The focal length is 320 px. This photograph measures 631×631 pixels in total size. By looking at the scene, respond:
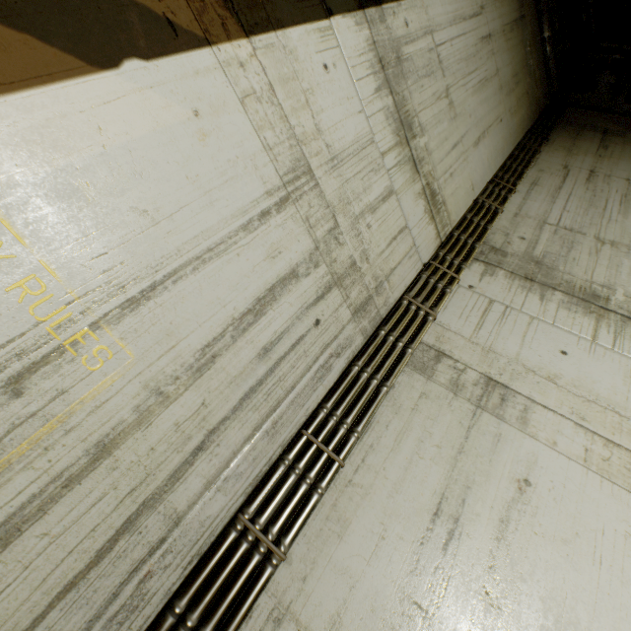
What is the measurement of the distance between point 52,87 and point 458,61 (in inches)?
160

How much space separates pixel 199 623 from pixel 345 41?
3.68 metres

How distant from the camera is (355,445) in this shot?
2.03m

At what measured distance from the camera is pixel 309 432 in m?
1.98

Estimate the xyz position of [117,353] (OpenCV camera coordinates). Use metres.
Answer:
(-0.87, 0.17, 1.39)

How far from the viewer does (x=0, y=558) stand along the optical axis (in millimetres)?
1147

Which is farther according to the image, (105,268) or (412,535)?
(412,535)

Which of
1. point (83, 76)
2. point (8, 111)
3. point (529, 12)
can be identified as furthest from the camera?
point (529, 12)

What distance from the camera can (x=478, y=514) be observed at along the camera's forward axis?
179 cm

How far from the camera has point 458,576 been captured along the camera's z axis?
5.31 ft

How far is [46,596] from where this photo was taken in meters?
1.23

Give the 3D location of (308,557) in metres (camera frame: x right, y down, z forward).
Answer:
(-0.04, 1.28, 1.67)

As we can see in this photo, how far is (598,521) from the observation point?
177cm

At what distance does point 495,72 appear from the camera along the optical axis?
4.30 meters

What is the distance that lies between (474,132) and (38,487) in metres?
4.96

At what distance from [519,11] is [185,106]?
6328 mm

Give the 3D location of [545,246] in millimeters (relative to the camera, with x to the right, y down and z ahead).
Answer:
(2434, -725, 3336)

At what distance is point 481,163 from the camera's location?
401 centimetres

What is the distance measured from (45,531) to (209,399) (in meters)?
0.77

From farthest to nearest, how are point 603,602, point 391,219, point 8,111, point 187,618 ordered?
point 391,219, point 603,602, point 187,618, point 8,111

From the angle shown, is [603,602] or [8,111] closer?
[8,111]

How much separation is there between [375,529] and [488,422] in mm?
1033
